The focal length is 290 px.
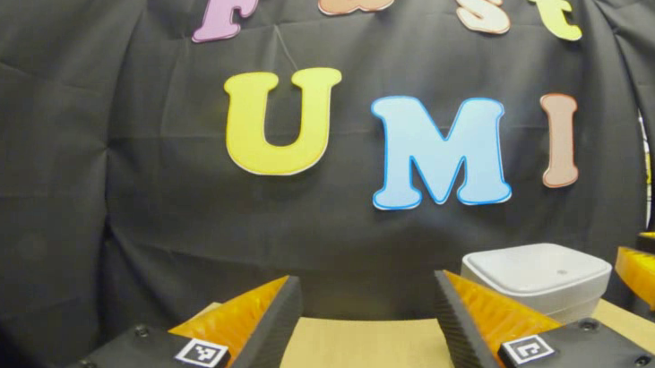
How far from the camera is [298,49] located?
0.760 meters

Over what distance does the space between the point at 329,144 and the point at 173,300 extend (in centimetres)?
80.5

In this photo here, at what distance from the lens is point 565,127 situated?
649 mm

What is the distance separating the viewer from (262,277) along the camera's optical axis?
0.794 metres

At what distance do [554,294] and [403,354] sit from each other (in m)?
0.420

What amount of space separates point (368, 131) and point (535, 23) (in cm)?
77.6

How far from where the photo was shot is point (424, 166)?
0.722 metres

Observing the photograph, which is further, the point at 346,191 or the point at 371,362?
the point at 346,191

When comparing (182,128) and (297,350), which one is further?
(182,128)

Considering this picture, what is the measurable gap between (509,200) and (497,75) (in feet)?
1.397

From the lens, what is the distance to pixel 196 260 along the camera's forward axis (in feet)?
2.622

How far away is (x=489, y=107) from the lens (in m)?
0.685

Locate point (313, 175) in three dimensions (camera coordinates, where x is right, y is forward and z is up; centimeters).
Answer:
(-3.9, 76.4, 2.4)

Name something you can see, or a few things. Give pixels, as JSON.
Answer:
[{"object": "black cloth wall", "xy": [57, 138]}]

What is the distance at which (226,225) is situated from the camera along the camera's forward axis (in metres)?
0.787

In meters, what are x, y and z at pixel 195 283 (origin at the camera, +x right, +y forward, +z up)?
(-0.428, 0.807, -0.369)

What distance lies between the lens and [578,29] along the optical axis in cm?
63.0

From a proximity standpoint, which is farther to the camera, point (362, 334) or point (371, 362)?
point (362, 334)
